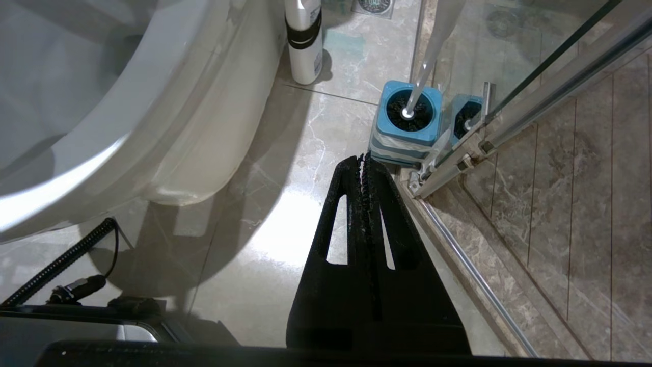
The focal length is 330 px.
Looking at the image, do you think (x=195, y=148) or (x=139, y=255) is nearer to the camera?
(x=195, y=148)

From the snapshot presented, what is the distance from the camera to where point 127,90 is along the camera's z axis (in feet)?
0.904

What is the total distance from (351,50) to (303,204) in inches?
14.10

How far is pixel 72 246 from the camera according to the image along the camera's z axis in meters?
0.603

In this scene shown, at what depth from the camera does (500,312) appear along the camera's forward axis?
544 mm

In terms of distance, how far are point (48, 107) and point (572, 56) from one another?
0.570 m

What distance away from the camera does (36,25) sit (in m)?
0.433

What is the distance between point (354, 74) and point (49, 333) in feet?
2.123

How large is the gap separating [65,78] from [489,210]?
71.1 cm

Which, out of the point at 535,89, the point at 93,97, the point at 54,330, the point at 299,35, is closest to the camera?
the point at 535,89

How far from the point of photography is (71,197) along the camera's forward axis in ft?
0.874

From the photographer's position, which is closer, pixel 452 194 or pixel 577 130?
pixel 452 194

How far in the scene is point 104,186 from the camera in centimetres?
29.0

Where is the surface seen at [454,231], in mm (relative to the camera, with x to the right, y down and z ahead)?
(234, 91, 578)

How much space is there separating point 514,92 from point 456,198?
345 mm

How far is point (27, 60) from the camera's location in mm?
427

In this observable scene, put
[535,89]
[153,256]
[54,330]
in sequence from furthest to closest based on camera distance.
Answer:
[153,256]
[54,330]
[535,89]

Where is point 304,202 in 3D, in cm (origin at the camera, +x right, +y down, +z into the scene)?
(-3.5, 4.2, 64.0)

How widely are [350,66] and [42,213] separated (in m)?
0.604

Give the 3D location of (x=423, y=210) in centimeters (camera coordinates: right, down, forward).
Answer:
(18.4, 5.4, 59.7)

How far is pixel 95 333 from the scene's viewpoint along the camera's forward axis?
35.4 centimetres

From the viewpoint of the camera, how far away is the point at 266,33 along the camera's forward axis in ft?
1.913

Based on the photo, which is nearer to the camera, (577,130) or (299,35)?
(299,35)
